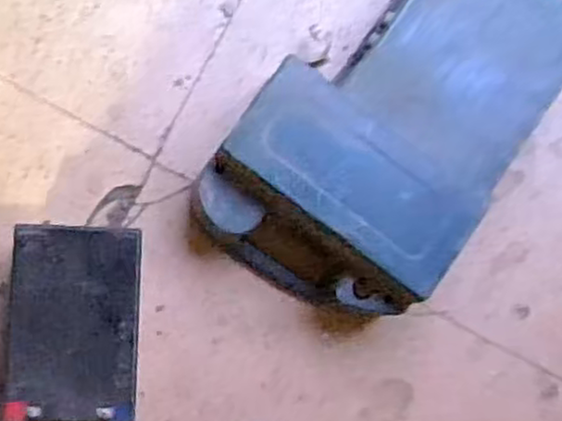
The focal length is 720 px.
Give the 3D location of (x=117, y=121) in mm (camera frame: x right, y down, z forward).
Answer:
(-151, -81, 643)

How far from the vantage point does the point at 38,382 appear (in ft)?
1.664

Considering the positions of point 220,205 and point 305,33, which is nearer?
point 220,205

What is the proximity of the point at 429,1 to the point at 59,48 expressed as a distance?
1.091 feet

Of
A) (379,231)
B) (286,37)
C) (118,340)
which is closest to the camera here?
(118,340)

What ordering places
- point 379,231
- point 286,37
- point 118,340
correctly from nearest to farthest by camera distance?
point 118,340 < point 379,231 < point 286,37

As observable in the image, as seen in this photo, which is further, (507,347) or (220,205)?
(507,347)

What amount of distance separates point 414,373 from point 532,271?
15.3 cm

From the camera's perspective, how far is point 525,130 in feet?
2.188

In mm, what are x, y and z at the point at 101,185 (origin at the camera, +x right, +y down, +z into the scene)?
(-161, -22, 624)

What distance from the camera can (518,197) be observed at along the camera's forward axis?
737 millimetres

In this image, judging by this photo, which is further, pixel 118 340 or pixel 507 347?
pixel 507 347

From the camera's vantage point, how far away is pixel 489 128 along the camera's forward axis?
0.653 metres

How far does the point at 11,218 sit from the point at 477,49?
435 millimetres

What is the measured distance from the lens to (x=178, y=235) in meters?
0.643

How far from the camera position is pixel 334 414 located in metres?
0.661

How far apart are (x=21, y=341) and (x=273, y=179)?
0.779 ft

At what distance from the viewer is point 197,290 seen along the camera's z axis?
644 millimetres

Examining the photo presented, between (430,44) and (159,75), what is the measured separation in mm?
242

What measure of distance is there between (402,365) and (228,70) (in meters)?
0.317

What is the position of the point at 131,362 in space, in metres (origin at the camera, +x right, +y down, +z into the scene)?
(-0.113, 0.115, 0.526)

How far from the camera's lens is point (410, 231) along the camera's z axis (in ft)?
1.982

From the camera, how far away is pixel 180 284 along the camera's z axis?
0.637 m
